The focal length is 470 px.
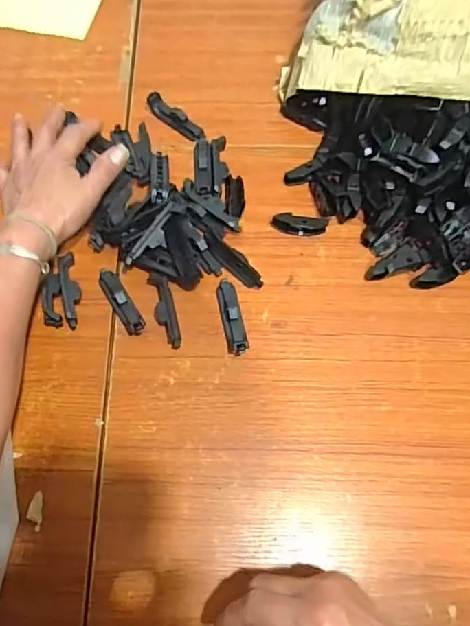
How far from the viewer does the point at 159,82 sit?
0.56 m

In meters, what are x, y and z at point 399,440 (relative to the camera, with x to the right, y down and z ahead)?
(0.139, 0.110, 0.401)

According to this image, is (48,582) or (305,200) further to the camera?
(305,200)

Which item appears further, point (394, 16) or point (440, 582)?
point (394, 16)

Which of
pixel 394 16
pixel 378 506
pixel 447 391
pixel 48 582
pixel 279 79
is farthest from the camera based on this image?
pixel 279 79

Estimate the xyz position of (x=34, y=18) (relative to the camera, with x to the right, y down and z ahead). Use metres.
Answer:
(-0.246, -0.354, 0.592)

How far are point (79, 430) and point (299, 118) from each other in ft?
1.31

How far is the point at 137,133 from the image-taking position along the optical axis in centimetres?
51.8

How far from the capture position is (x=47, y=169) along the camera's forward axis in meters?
0.43

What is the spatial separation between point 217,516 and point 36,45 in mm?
570

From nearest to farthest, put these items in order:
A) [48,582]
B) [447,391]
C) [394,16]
[48,582] → [447,391] → [394,16]

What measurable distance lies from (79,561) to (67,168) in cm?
34.5

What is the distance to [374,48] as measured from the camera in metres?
0.48

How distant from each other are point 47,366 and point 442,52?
44.6 centimetres

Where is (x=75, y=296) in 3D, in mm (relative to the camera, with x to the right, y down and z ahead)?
(-149, -14, 427)

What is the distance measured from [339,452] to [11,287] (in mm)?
299

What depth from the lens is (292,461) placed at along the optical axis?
388 millimetres

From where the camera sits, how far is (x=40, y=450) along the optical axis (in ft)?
1.23

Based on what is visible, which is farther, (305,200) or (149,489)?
(305,200)

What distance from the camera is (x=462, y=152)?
1.553 ft

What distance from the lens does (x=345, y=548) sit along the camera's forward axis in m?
0.35

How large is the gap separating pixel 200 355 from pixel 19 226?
189 mm

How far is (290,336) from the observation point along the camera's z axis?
17.19 inches
